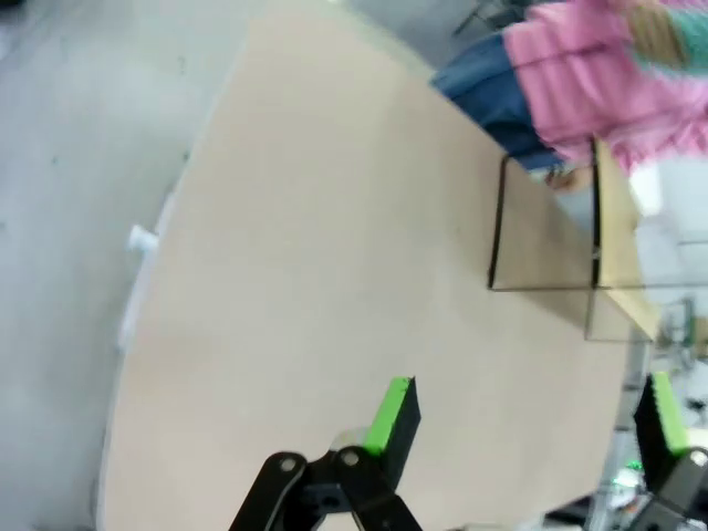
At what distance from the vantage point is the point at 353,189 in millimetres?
420

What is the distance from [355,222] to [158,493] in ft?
1.042

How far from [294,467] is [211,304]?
0.703 ft

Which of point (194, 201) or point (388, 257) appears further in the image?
point (388, 257)

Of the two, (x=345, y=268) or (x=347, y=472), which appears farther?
(x=345, y=268)

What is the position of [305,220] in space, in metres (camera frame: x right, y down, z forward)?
(-0.053, -0.061, 0.368)

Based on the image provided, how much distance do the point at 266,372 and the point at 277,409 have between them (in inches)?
1.37

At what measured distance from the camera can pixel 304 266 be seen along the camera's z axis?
36.3cm

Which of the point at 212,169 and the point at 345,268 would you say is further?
the point at 345,268

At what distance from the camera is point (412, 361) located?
1.543 feet

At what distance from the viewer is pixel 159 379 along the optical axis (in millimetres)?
246

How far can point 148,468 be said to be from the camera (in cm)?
22.9

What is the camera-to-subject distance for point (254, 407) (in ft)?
1.004

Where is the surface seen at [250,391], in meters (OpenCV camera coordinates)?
(-0.089, 0.084, 0.304)

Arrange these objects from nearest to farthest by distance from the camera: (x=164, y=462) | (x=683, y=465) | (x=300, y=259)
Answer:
(x=683, y=465), (x=164, y=462), (x=300, y=259)

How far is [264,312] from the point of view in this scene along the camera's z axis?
32.5 centimetres

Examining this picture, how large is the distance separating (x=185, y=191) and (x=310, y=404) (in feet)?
0.701

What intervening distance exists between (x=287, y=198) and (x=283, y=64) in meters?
0.141

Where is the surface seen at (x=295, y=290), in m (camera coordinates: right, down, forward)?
(-0.059, 0.004, 0.353)

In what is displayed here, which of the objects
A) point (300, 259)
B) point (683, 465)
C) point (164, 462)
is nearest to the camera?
point (683, 465)

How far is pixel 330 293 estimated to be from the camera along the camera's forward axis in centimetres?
38.7

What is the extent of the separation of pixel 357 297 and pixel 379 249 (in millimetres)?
65

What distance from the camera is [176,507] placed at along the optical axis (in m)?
0.239
